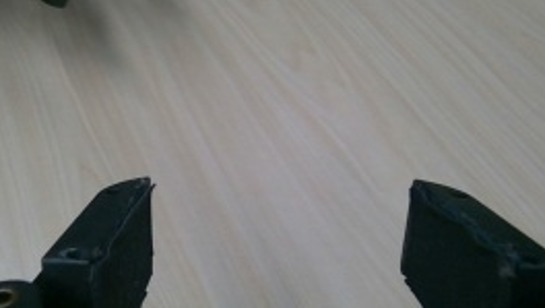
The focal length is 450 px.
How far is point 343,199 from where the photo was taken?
0.278m

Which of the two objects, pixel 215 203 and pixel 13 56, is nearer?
pixel 215 203

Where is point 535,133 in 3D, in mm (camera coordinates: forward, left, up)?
(317, -176, 13)

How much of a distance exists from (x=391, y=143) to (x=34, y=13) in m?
0.300

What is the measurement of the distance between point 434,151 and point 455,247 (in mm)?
232

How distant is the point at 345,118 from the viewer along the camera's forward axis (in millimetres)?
314

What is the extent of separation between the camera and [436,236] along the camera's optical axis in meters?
0.088

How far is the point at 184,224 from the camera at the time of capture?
261mm

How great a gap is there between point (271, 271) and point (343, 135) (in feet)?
0.355

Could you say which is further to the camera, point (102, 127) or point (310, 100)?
point (310, 100)

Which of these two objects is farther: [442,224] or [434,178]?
[434,178]

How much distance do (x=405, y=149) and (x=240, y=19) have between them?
0.168m

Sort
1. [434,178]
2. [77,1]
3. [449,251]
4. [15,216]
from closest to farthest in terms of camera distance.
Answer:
[449,251], [15,216], [434,178], [77,1]

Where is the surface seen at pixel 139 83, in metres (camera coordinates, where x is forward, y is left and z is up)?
(0.322, 0.097, 0.051)

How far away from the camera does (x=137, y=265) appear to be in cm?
8.4

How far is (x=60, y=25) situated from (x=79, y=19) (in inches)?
0.61

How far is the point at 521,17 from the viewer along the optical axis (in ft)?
1.265

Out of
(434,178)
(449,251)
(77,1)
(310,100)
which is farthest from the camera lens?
(77,1)

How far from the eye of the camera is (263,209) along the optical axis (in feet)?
0.887

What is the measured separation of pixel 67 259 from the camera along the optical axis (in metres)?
0.065

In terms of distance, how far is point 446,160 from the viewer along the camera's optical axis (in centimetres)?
30.0

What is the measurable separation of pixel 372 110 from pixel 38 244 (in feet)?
0.762

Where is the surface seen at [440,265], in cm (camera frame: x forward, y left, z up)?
(8.7, -3.2, -2.1)
